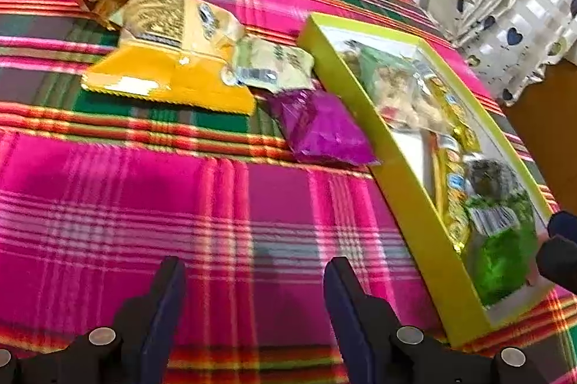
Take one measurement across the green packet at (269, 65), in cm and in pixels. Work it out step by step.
Physical size ~ 5.8 cm
Endpoints: (234, 56), (311, 77)
Apparent size = sqrt((311 - 234)**2 + (77 - 56)**2) = 80 px
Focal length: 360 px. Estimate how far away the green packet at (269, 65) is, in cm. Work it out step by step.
Depth = focal length * physical size / apparent size = 360 * 5.8 / 80 = 26.1 cm
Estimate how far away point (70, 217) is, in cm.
16.0
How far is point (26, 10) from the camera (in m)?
0.25
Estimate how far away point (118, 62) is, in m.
0.18
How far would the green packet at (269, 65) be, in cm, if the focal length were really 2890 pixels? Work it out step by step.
Depth = focal length * physical size / apparent size = 2890 * 5.8 / 80 = 209.5 cm
